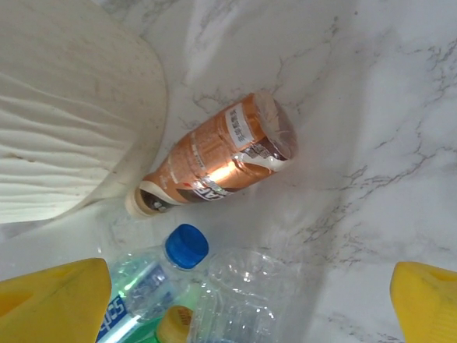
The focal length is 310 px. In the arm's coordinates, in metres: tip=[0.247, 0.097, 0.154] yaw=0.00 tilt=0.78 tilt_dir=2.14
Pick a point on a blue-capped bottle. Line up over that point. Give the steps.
Blue-capped bottle: pixel (152, 280)
Where the gripper would land: (346, 246)
Gap right in the image ≈ -0.144 m
Gap up in the image ≈ -0.030 m
Image right, in the arm's axes = (cos(yaw), sin(yaw)) = (cos(0.00), sin(0.00)) = (1.000, 0.000)
Image up, in the arm's axes = (-sin(yaw), cos(yaw)) = (0.000, 1.000)
Move = gap right × image right + gap up × image up = -0.144 × (1.000, 0.000) + (-0.030) × (0.000, 1.000) = (-0.144, -0.030) m
Goal = tip + move = (0.247, 0.097) + (-0.144, -0.030) = (0.103, 0.067) m
Length of the move = √((-0.144)² + (-0.030)²) = 0.147 m
Already lined up (within 0.02 m)? 0.147 ≥ 0.02, so no
